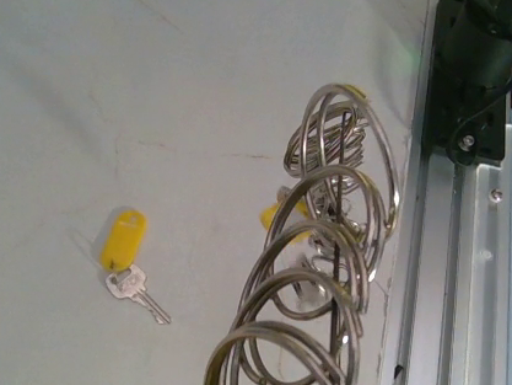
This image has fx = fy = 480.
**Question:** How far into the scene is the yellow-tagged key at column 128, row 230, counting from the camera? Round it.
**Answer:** 34 cm

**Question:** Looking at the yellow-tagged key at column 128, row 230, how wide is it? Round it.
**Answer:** 2 cm

